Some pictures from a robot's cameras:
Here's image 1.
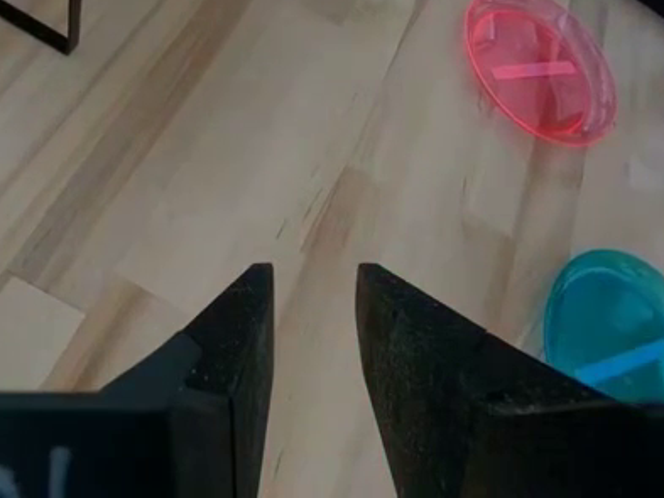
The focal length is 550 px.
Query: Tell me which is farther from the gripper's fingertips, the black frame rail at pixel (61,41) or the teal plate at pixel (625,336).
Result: The teal plate.
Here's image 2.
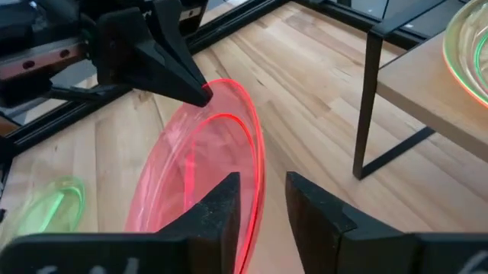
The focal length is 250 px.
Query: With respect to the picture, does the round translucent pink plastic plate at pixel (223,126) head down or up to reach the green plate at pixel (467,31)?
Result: Up.
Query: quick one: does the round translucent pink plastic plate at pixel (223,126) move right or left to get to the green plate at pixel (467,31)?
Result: Right.
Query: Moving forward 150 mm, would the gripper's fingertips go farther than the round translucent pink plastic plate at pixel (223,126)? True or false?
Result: True.
